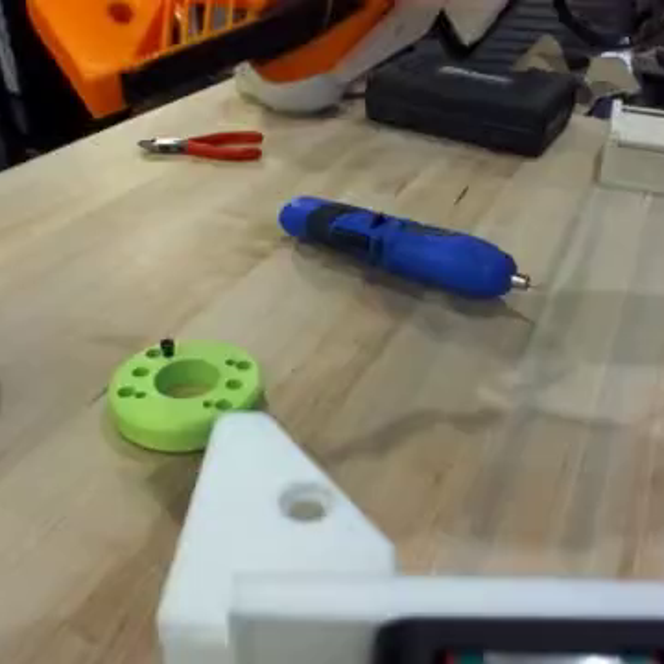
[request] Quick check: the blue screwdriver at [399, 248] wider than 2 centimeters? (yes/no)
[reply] Yes
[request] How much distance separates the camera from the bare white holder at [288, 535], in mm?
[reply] 119 millimeters
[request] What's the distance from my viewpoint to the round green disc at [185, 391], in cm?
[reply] 41.6 centimeters
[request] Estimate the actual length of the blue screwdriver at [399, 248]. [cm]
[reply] 21.7 centimeters
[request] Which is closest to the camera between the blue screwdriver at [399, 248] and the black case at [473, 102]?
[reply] The blue screwdriver
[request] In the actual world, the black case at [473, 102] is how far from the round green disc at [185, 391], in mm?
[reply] 516 millimeters
